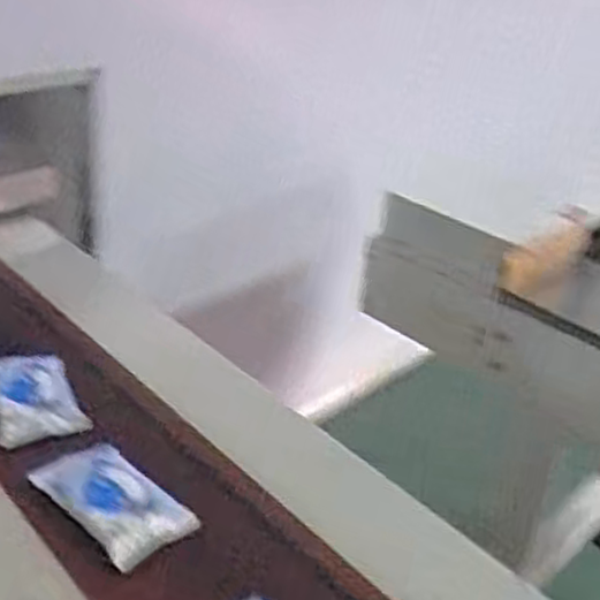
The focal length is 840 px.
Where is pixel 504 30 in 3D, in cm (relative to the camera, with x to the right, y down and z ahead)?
(26.1, -34.3, 104.9)

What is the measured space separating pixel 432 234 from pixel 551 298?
21.8 centimetres

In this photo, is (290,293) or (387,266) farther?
(290,293)

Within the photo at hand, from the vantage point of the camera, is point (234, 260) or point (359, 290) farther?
point (234, 260)

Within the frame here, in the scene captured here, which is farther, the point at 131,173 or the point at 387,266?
the point at 131,173

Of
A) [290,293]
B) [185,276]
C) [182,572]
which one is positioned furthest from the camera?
[185,276]

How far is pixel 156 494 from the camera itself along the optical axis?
783 millimetres

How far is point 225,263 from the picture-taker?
1.822m

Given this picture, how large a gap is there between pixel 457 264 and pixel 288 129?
1.458ft

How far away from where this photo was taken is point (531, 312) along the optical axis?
1206 millimetres

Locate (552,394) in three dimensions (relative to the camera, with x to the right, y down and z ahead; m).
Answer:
(0.394, 0.146, 1.328)

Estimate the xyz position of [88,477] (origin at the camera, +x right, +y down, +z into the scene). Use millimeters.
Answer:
(-198, 165, 793)

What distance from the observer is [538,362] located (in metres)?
1.284

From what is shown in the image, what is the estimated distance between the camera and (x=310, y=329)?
5.631 ft

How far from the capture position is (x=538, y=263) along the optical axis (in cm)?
129.8

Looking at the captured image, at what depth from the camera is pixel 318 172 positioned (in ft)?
5.058

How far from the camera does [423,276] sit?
140.2 cm

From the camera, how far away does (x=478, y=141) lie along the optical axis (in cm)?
133.3

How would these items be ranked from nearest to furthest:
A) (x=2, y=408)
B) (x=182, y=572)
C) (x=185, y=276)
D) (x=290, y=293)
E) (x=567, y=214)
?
(x=182, y=572) < (x=2, y=408) < (x=567, y=214) < (x=290, y=293) < (x=185, y=276)

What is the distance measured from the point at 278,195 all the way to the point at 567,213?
556 mm

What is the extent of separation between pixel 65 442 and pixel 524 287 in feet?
2.480

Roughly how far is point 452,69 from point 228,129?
60.7cm

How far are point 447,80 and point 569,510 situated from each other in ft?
3.172
